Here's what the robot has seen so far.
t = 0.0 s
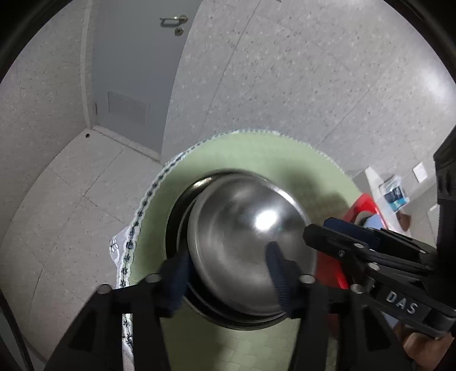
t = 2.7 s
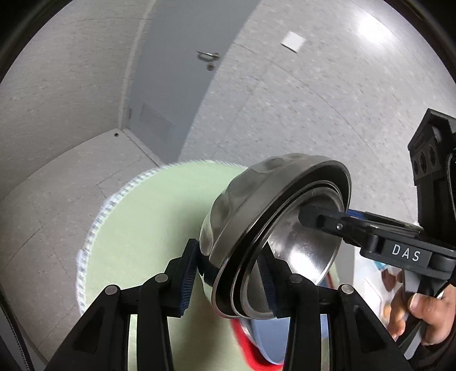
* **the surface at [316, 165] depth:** 9.4 cm
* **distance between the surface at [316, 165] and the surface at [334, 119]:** 92.8 cm
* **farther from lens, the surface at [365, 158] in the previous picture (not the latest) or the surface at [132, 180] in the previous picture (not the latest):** the surface at [132, 180] in the previous picture (not the latest)
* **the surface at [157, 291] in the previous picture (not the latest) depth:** 7.2 cm
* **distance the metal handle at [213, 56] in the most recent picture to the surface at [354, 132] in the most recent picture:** 97.8 cm
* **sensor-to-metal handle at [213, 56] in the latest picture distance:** 87.9 cm
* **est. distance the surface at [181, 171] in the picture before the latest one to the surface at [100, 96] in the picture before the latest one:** 149.5 cm
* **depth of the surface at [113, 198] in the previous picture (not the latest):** 103.9 cm
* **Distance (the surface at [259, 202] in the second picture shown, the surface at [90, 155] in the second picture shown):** 175.0 cm
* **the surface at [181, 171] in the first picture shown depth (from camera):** 26.4 cm
